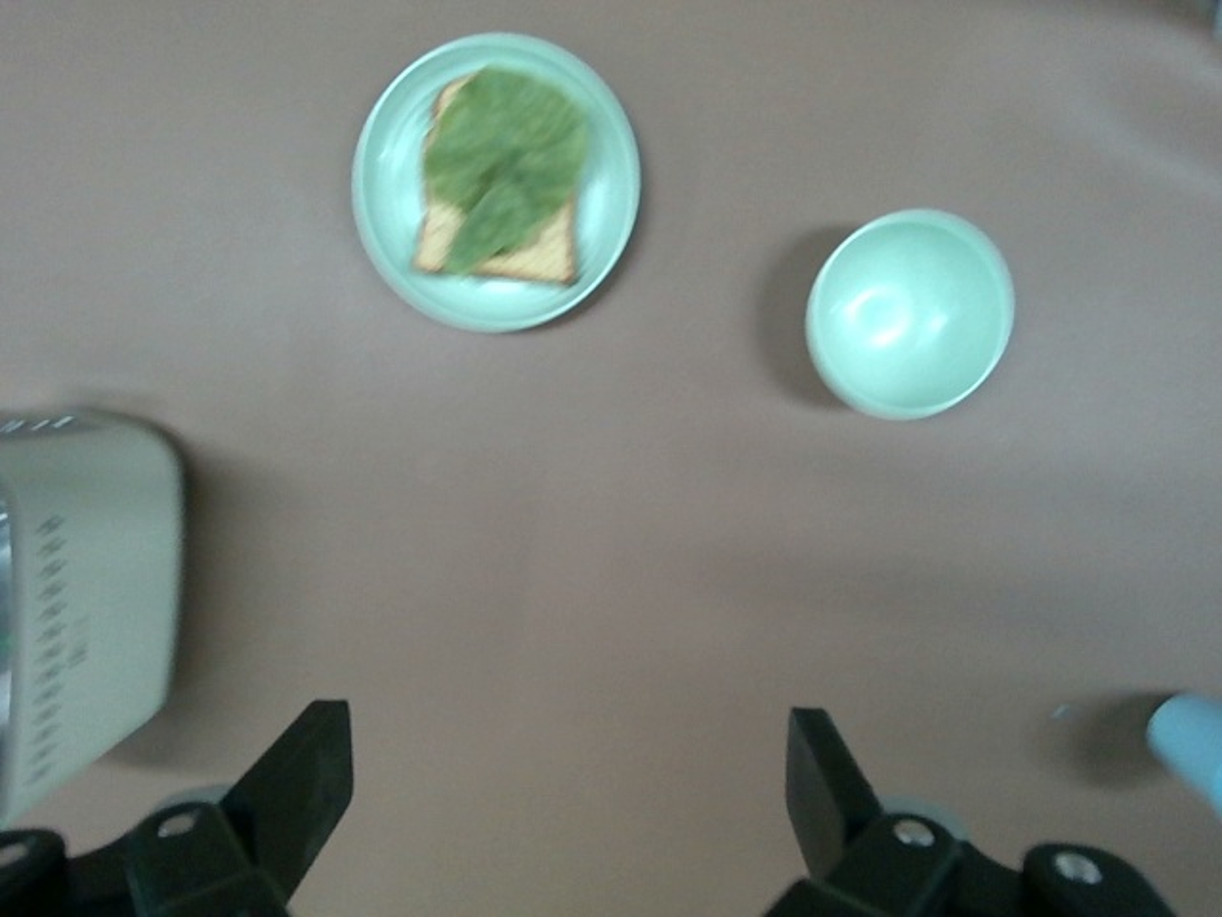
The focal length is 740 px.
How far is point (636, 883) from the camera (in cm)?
61.6
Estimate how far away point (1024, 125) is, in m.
0.531
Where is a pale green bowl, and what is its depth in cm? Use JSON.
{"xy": [909, 310], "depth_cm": 53.9}
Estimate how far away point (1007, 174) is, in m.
0.536
